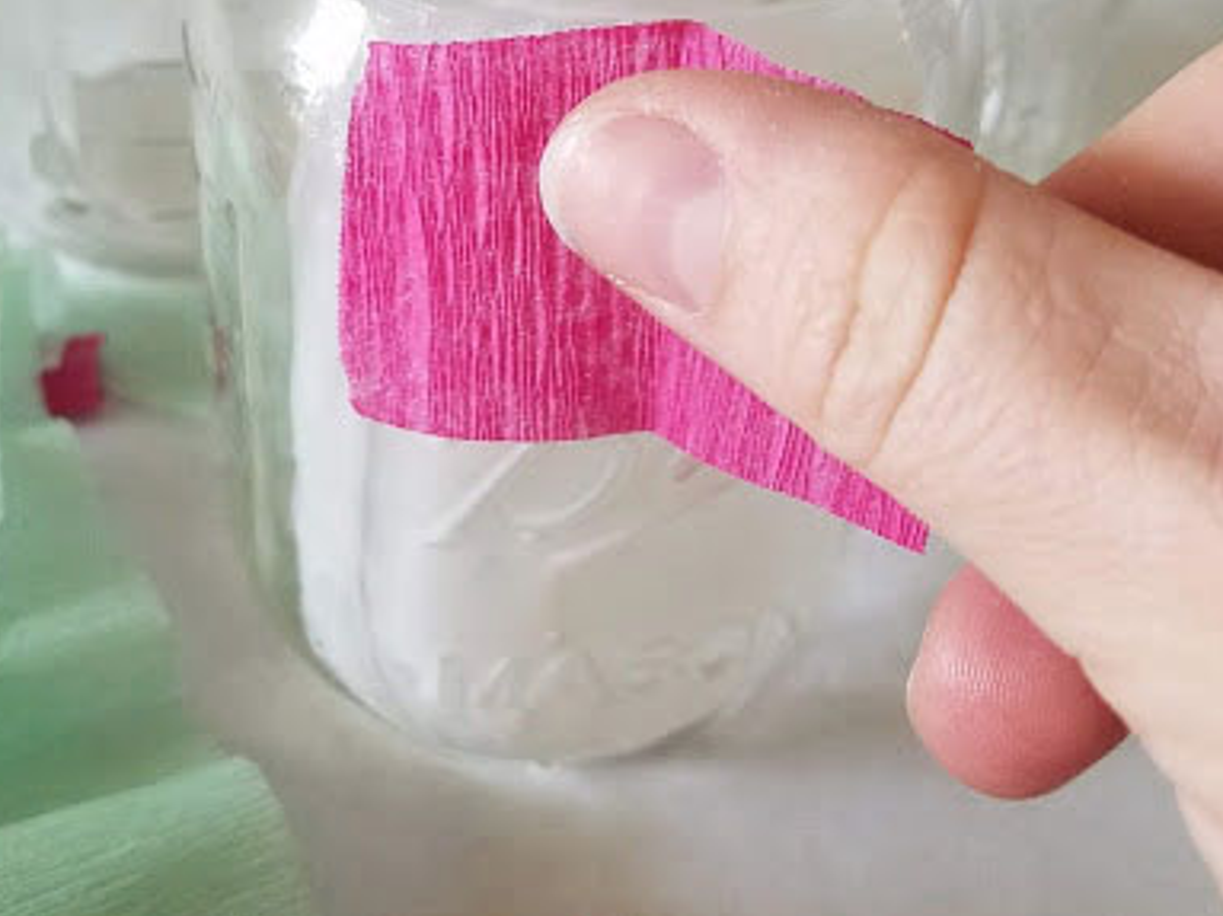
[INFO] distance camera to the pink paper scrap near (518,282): 0.27 metres
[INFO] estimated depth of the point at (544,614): 0.31 metres
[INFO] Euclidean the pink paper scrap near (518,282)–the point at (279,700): 0.09 metres
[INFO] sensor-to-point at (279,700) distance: 0.34 metres
